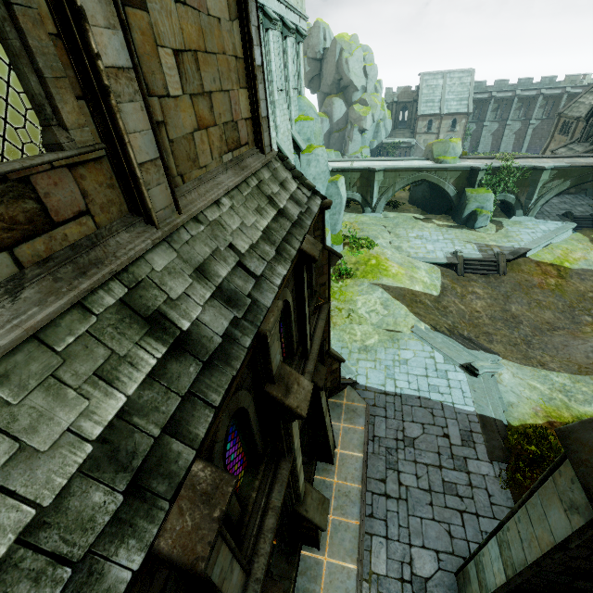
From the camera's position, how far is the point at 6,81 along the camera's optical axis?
7.86ft

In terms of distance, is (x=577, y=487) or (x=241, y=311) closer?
(x=241, y=311)

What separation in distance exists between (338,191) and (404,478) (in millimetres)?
18008

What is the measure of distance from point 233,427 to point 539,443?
12.7 meters

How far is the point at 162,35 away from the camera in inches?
146

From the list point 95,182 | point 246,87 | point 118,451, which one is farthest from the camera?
point 246,87

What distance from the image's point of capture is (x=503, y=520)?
633cm

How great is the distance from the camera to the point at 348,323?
716 inches

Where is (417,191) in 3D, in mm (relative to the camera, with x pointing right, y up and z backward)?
(13381, 11638, -32812)

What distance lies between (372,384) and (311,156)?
47.4 ft

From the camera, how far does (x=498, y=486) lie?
10602 mm

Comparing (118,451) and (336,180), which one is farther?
(336,180)

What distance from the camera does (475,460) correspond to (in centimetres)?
1134

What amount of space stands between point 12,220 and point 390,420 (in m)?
13.7

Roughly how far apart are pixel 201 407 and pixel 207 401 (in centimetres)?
8

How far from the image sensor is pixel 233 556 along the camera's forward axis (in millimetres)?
3965

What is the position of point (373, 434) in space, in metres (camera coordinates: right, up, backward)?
(3.25, -5.78, -12.46)

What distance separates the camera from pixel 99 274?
2850mm

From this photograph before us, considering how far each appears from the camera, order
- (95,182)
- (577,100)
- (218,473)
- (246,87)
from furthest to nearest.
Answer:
1. (577,100)
2. (246,87)
3. (95,182)
4. (218,473)

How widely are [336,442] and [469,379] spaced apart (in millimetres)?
7389

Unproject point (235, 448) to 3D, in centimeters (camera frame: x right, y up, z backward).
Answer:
(-108, -271, -528)

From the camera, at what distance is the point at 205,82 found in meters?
4.69

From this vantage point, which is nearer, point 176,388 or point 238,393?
point 176,388
